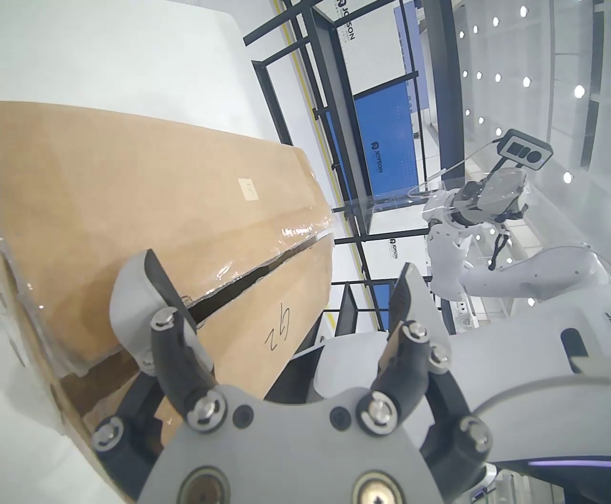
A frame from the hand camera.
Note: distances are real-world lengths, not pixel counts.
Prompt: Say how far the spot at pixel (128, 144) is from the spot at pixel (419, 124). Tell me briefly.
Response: Roughly 312.5cm.

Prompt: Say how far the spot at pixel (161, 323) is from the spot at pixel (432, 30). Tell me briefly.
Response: Roughly 103.2cm.

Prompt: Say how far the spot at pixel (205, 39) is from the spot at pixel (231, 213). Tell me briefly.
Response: Roughly 45.9cm.

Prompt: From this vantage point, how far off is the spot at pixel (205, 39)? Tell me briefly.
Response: It's roughly 40.7cm from the lens.

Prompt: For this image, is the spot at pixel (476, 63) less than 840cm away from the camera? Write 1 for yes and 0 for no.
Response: 1

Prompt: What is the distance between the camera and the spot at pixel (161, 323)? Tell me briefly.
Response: 7.6cm or so.

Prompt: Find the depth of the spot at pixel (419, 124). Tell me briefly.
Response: Roughly 246.7cm.

